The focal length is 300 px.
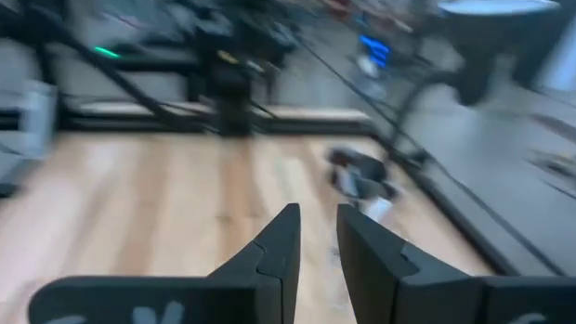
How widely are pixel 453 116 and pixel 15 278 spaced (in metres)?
4.03

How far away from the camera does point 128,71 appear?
92.7cm

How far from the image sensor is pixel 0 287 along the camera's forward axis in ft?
1.12

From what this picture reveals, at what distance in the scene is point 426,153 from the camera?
684 mm

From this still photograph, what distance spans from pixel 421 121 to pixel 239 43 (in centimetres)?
327.8

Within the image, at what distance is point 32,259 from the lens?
1.235 ft

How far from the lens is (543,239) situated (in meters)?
1.88

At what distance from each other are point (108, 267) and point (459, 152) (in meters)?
3.04

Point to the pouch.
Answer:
[361, 177]

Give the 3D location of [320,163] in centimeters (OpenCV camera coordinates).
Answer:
(6.9, 0.4, 65.3)

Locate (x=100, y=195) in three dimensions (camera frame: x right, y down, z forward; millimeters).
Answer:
(-304, 54, 488)

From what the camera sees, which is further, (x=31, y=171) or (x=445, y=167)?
(x=445, y=167)

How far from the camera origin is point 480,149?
290.0 centimetres

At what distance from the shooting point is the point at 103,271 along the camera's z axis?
37.4cm

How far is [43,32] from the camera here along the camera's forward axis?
0.53 meters

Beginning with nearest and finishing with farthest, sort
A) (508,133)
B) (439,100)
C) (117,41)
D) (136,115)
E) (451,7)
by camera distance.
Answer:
1. (451,7)
2. (136,115)
3. (117,41)
4. (508,133)
5. (439,100)

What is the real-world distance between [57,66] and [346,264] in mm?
701
